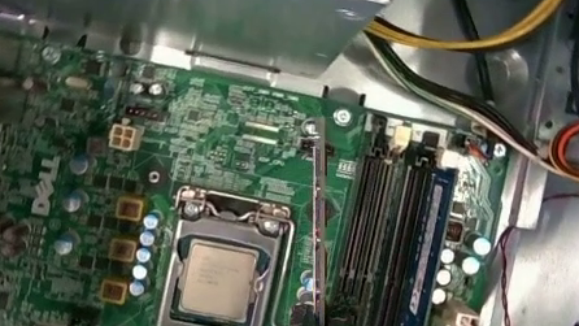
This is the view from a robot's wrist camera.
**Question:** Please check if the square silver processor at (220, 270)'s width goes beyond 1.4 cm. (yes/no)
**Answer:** yes

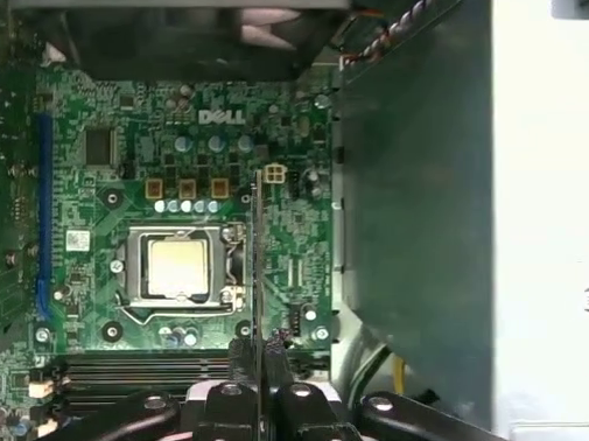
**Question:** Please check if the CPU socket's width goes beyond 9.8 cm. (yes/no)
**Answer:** no

